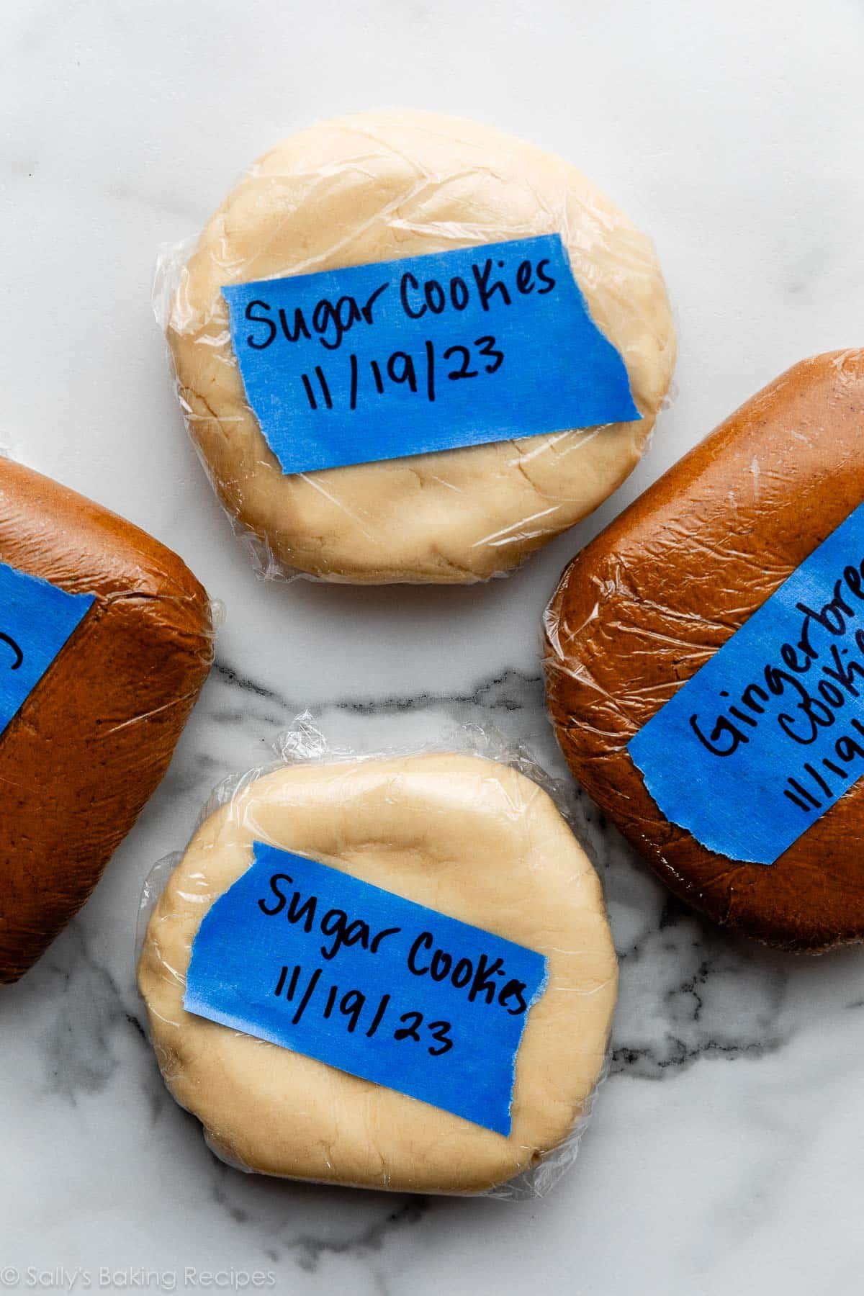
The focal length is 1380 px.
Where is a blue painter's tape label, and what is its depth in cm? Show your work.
Position in the image: (424, 356)
Opposite edges: (241, 367), (610, 343)
Apparent span = √((610 − 241)² + (367 − 343)²) = 370 px
Actual span ≈ 9.3 cm
Depth = focal length × actual span / apparent span = 1380 × 9.3 / 370 = 34.7 cm
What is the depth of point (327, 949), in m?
0.352
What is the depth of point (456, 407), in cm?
34.8
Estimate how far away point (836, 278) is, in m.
0.372
